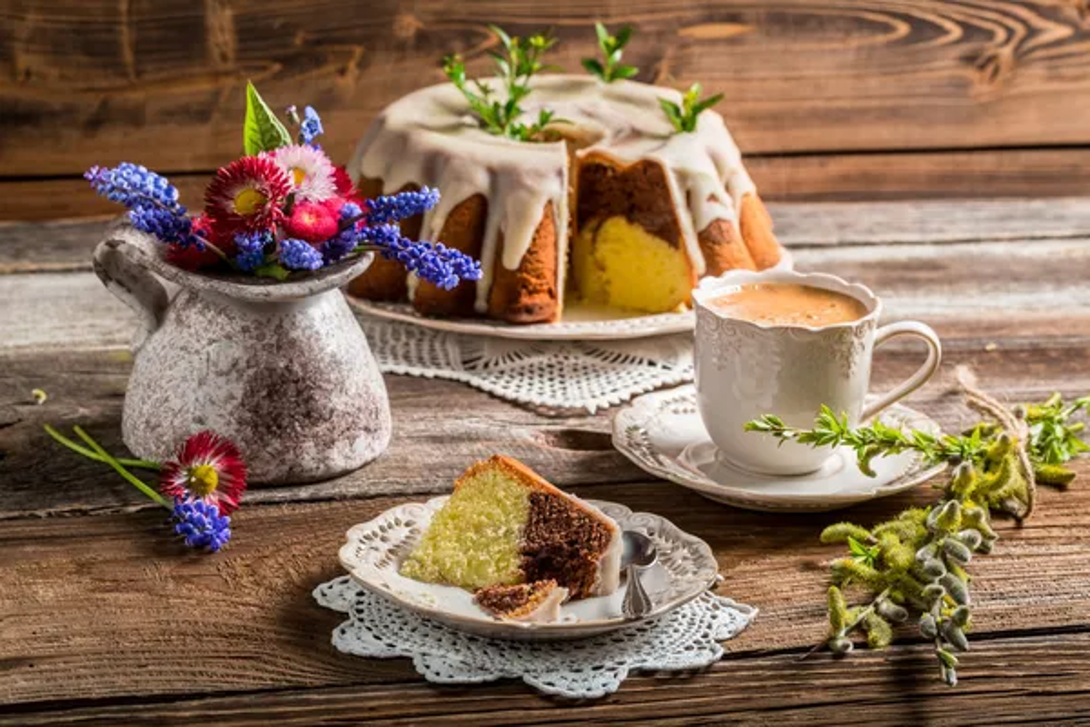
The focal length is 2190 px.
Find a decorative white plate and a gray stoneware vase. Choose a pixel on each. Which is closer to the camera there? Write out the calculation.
Decorative white plate: at (551, 331), depth ≈ 119.2 cm
Gray stoneware vase: at (247, 362), depth ≈ 100.2 cm
Comparison: 100.2 < 119.2
Answer: gray stoneware vase
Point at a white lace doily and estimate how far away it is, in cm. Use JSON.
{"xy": [533, 657], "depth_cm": 87.4}
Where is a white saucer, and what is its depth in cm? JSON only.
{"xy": [576, 617], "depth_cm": 88.9}
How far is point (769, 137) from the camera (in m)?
1.638
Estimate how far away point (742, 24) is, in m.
1.591
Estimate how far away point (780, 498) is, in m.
0.983
